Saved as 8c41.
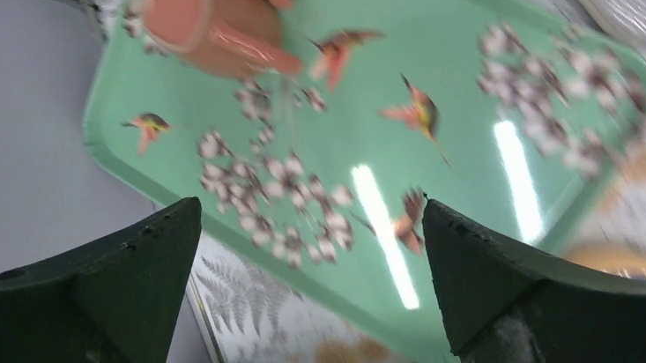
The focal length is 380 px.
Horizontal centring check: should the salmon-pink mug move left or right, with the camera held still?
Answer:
right
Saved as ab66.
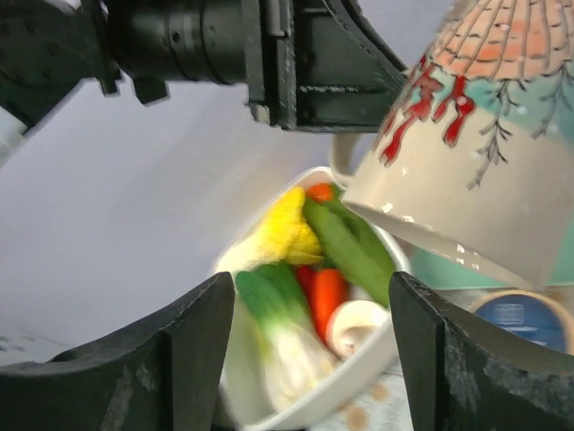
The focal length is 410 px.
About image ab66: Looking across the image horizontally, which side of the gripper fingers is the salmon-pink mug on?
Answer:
right
